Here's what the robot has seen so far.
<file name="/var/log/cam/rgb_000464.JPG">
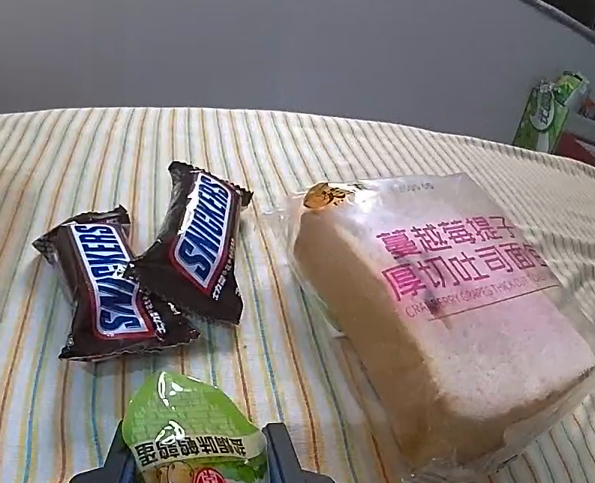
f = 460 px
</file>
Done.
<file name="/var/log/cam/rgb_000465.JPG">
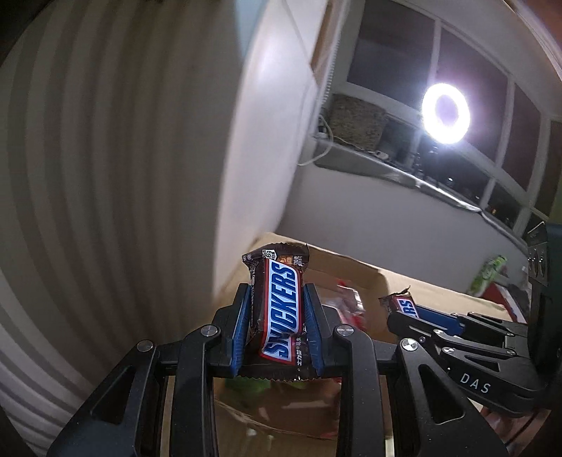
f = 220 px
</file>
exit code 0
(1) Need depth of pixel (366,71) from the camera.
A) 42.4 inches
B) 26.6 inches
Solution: A) 42.4 inches
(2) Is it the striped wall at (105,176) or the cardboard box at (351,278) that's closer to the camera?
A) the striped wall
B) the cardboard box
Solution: A) the striped wall
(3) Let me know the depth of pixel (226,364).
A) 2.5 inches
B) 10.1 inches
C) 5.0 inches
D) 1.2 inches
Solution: A) 2.5 inches
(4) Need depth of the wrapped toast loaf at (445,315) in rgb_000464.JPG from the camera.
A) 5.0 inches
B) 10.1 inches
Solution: A) 5.0 inches
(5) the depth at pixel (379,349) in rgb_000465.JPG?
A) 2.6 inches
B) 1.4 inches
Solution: A) 2.6 inches
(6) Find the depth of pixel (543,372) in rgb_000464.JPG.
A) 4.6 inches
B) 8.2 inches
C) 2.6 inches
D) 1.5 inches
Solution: A) 4.6 inches
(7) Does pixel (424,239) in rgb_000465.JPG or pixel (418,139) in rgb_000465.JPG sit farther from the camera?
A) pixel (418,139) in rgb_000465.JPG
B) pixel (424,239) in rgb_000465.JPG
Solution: A) pixel (418,139) in rgb_000465.JPG
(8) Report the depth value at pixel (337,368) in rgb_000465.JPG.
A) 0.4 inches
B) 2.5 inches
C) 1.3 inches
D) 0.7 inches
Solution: B) 2.5 inches
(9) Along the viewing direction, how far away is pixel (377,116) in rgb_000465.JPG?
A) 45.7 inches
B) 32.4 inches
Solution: A) 45.7 inches
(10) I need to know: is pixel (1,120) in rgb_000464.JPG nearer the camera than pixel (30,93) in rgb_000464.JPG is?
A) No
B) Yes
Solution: B) Yes
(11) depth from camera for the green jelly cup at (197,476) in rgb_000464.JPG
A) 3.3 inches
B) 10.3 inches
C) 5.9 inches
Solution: A) 3.3 inches
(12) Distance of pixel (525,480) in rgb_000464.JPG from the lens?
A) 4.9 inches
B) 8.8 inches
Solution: A) 4.9 inches
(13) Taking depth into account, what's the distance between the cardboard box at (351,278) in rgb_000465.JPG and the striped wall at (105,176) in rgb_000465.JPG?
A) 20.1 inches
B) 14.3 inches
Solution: B) 14.3 inches
